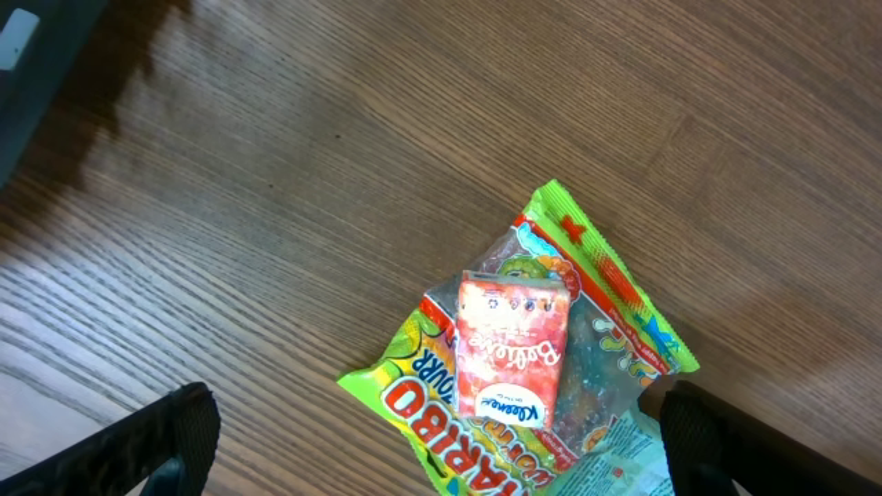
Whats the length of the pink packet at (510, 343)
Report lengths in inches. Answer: approximately 2.8 in
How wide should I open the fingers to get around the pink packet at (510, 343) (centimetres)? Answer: approximately 5.1 cm
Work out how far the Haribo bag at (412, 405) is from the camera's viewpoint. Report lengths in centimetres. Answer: approximately 24.2 cm
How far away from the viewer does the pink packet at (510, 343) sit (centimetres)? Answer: approximately 21.0 cm
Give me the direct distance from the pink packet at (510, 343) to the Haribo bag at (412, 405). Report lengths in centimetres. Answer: approximately 7.0 cm
